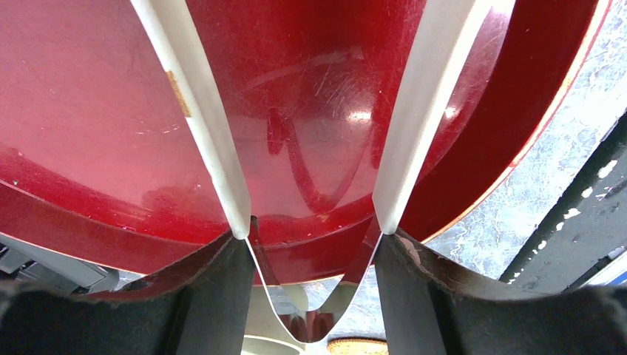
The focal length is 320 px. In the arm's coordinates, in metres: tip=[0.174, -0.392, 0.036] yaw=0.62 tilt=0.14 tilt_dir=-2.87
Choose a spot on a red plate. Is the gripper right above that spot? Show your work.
Red plate: pixel (109, 200)
Where the gripper would land: (319, 186)
Offset right in the picture ~ -0.130 m
Offset up in the picture ~ -0.029 m
Picture right, in the arm's axes = (cos(yaw), sin(yaw)) = (cos(0.62), sin(0.62)) = (0.814, 0.581)
Picture up, in the arm's axes = (-sin(yaw), cos(yaw)) = (-0.581, 0.814)
Move = offset right * picture right + offset up * picture up = -0.130 * (0.814, 0.581) + (-0.029) * (-0.581, 0.814) = (-0.089, -0.099) m
New position = tip + move = (0.174, -0.392) + (-0.089, -0.099) = (0.085, -0.491) m
Distance to move = sqrt((-0.089)**2 + (-0.099)**2) = 0.133 m
Lined up (within 0.02 m)? 0.133 >= 0.02, so no
